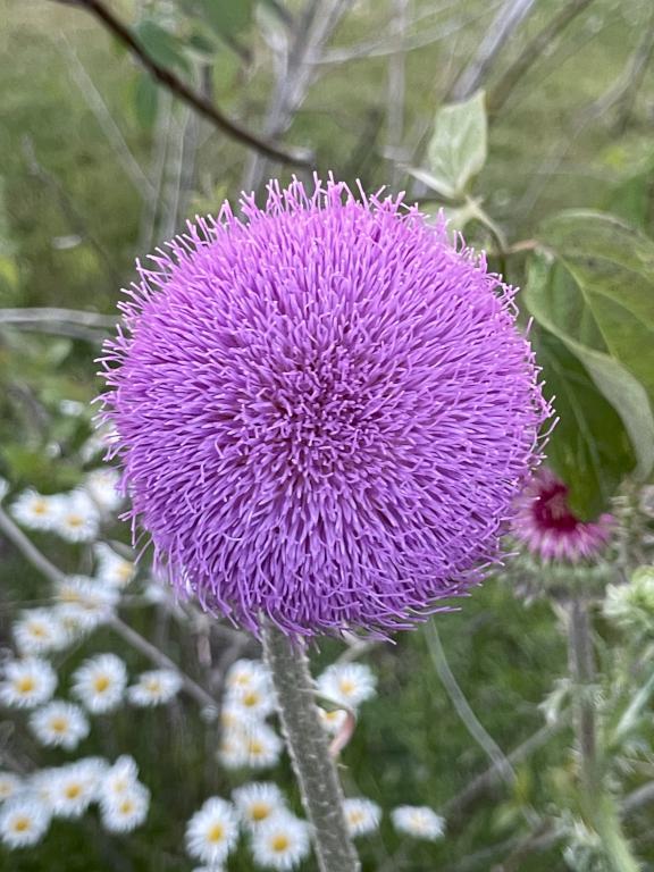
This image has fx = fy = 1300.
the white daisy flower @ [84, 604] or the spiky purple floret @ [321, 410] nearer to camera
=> the spiky purple floret
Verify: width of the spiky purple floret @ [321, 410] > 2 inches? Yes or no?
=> yes
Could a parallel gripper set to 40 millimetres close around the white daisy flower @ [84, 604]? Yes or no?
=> yes
